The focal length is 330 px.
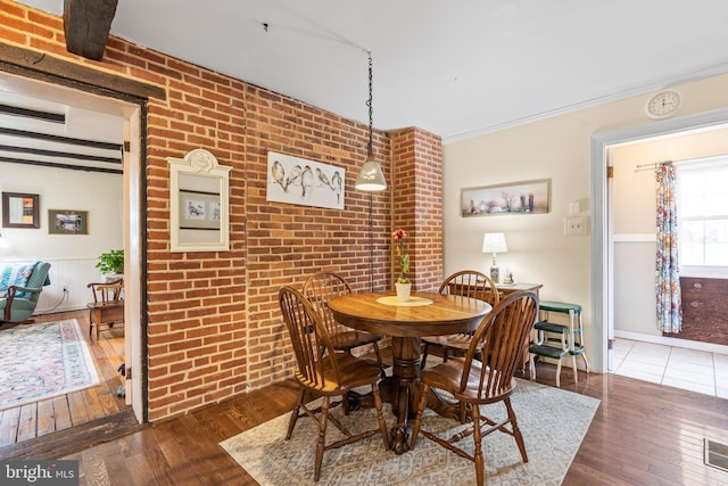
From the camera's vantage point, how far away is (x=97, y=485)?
1646mm

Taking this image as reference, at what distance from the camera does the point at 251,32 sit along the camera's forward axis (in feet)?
6.71

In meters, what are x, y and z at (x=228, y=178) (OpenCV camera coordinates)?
(-1.02, -0.49, 2.52)

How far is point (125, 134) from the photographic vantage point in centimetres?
244

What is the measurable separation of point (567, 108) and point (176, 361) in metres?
3.89

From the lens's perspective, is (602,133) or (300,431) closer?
(300,431)

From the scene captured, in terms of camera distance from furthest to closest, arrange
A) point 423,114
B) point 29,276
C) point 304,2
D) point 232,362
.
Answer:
point 29,276 → point 423,114 → point 232,362 → point 304,2

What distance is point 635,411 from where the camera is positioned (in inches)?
93.1

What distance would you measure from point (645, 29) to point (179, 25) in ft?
9.11

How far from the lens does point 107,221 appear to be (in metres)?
6.21

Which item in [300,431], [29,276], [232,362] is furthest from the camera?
[29,276]

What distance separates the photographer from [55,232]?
5.71 metres

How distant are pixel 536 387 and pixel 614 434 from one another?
2.25 feet

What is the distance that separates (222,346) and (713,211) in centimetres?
534

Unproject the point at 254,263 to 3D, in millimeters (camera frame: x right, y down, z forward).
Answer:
(-890, 166, 2717)

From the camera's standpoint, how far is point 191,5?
1.80m

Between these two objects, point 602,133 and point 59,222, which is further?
point 59,222

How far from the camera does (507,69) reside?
2469mm

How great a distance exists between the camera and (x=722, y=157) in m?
3.63

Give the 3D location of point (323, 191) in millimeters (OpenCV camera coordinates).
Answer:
(-390, -495, 3236)

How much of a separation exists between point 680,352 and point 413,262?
3.08 m

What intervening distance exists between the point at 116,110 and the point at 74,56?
41 centimetres
